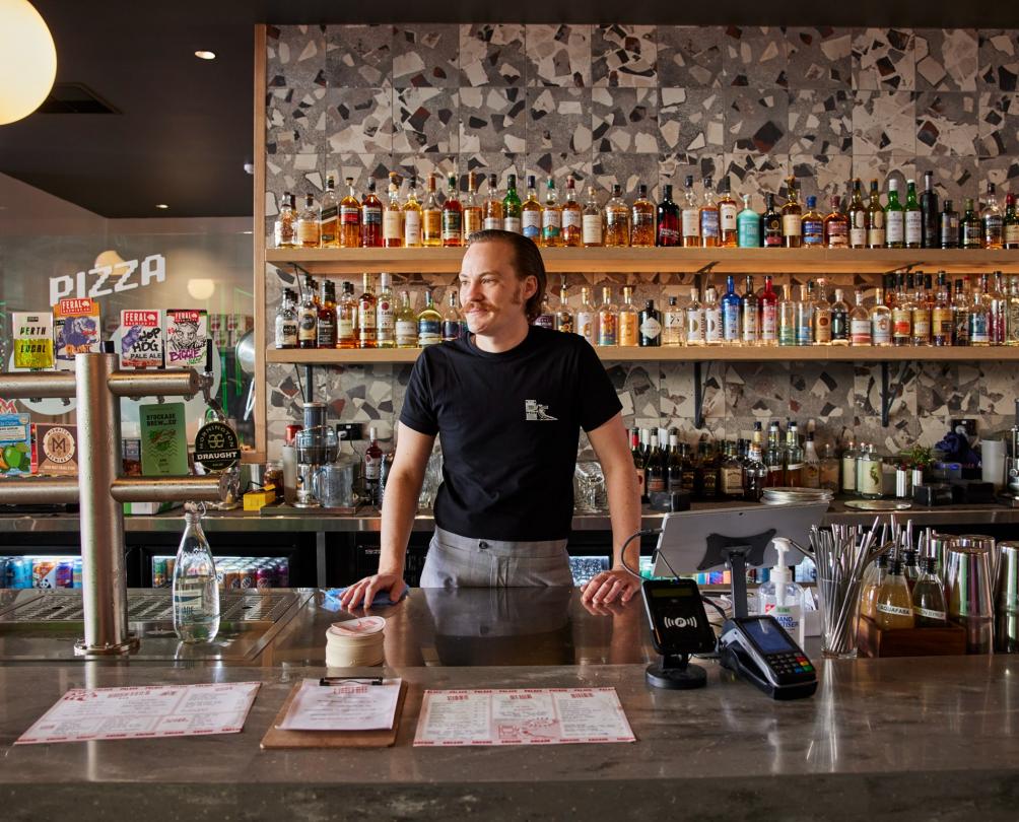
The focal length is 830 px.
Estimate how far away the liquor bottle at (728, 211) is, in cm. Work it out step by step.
Opposite edges: (727, 176), (727, 247)
True span ≈ 32.9 cm
Span in pixels = 247 - 176 = 71 px
Depth = focal length · true span / span in pixels = 830 · 32.9 / 71 = 384.6 cm
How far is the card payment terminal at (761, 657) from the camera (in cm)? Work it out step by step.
Opposite edges: (723, 625), (817, 686)
True span ≈ 16.7 cm
Span in pixels = √((817 - 723)² + (686 - 625)²) = 112 px
Depth = focal length · true span / span in pixels = 830 · 16.7 / 112 = 123.8 cm
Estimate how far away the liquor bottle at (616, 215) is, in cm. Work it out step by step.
Opposite edges: (616, 183), (617, 246)
True span ≈ 29.3 cm
Span in pixels = √((617 - 616)² + (246 - 183)²) = 63 px
Depth = focal length · true span / span in pixels = 830 · 29.3 / 63 = 386.0 cm
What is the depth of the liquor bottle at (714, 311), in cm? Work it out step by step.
Opposite edges: (712, 286), (713, 344)
True span ≈ 26.7 cm
Span in pixels = √((713 - 712)² + (344 - 286)²) = 58 px
Depth = focal length · true span / span in pixels = 830 · 26.7 / 58 = 382.1 cm
